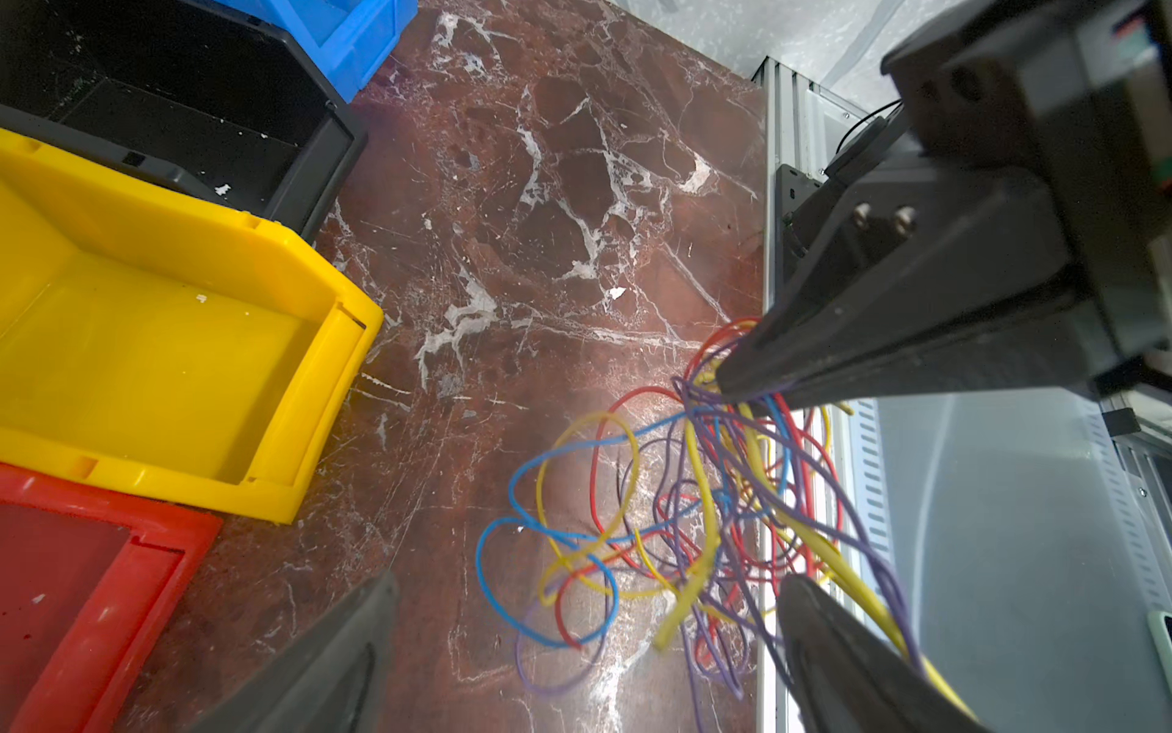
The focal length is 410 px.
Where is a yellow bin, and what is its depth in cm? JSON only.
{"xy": [185, 334], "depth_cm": 23.9}
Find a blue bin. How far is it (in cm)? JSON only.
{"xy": [348, 32], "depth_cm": 29.2}
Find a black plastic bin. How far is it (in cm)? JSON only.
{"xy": [177, 90], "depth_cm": 28.0}
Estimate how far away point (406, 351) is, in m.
0.279
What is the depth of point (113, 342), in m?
0.227
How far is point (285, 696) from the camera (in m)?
0.063
